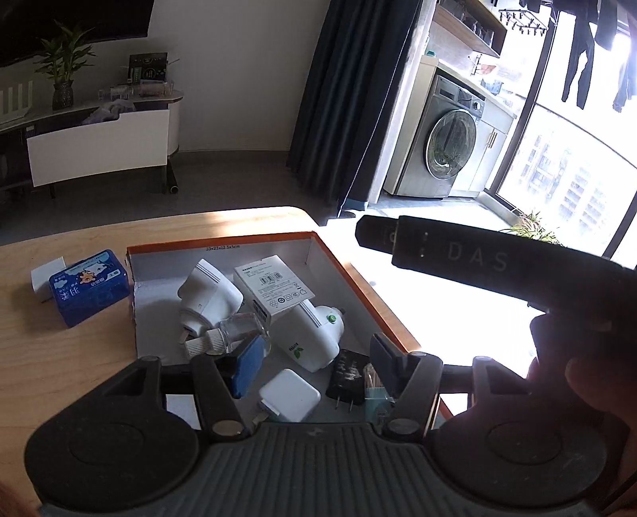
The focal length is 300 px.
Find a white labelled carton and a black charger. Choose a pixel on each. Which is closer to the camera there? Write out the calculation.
White labelled carton: pixel (275, 288), depth ≈ 30.0 cm
Black charger: pixel (348, 374), depth ≈ 24.7 cm
Comparison: 24.7 < 30.0
Closer: black charger
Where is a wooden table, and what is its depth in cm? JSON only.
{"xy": [80, 358], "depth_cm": 20.3}
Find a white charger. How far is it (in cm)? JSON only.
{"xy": [289, 394], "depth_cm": 21.3}
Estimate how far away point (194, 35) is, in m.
0.98
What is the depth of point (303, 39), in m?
1.21
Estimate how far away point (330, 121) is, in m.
1.23
